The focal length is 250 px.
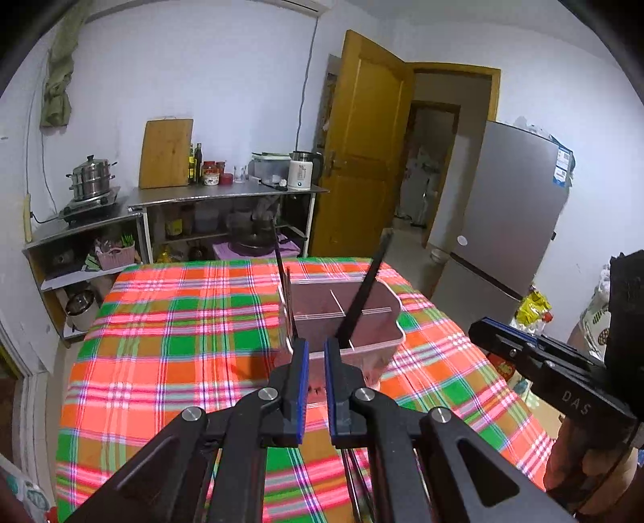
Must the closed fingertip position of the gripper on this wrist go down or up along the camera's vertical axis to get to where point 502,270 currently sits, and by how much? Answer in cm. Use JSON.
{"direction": "up", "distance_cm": 8.8}

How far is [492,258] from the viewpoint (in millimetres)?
1006

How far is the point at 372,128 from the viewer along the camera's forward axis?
1.58 metres

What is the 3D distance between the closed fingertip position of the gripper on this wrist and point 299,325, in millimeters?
152

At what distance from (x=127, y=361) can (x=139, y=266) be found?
0.33m

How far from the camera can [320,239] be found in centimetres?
182.4

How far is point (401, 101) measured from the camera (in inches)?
61.87

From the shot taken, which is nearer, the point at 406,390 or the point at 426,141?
the point at 406,390

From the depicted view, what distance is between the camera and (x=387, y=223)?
3.40m

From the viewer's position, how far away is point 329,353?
105mm

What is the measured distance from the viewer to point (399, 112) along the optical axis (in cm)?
162.9

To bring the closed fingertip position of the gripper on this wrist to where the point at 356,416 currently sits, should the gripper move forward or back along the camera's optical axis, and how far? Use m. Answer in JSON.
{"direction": "back", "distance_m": 0.059}

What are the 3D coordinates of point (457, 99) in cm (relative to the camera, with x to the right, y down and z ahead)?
(169.2, -222.3, 205.7)

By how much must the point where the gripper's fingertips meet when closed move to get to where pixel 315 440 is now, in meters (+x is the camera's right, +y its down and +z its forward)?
(-0.005, 0.162, 0.130)

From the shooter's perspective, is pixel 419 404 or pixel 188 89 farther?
pixel 188 89

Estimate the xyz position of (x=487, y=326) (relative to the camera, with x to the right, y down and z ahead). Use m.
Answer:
(0.118, 0.032, 0.142)

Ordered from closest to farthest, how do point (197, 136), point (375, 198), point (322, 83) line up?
point (197, 136)
point (322, 83)
point (375, 198)

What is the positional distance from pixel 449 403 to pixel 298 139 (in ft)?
6.23

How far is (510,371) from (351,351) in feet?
4.69

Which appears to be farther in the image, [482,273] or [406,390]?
[482,273]

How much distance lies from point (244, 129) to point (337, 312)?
1607 mm

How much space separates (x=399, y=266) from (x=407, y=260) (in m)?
0.24

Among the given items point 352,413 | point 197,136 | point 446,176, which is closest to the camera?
point 352,413

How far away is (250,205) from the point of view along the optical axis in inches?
63.44

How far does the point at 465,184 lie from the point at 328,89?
6.273 ft

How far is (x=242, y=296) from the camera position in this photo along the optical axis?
1.555 ft

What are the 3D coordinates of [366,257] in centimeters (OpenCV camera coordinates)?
(44.9, -23.1, 234.5)
